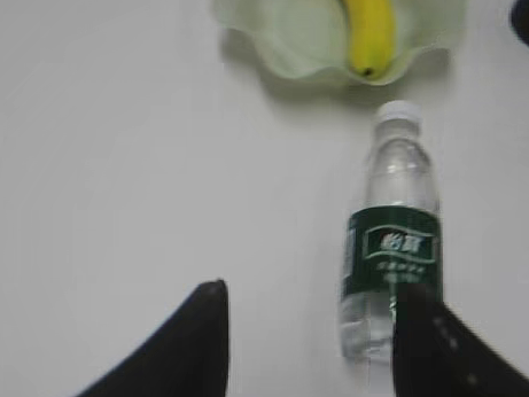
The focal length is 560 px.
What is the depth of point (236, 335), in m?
0.343
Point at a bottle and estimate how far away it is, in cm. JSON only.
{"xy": [393, 242], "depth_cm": 32.2}
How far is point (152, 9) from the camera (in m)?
0.484
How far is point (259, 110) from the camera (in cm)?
43.4
